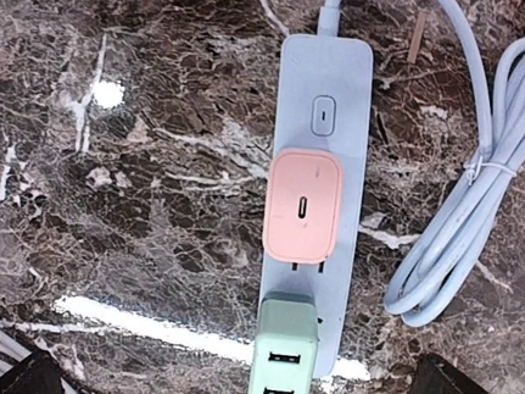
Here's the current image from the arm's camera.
Query: How far are the green adapter @ (286,339) and the pink charger @ (305,176) from each other? A rough figure will do.
Result: The pink charger @ (305,176) lies at a distance from the green adapter @ (286,339) of about 6 cm.
Query: How long is the pink charger from one end to the other? A rough figure will do.
Result: The true length of the pink charger, not its pixel size, is 4 cm.
Query: What's the grasp width for the pink charger? A rough figure will do.
Result: Width-wise, the pink charger comes in at 3 cm.
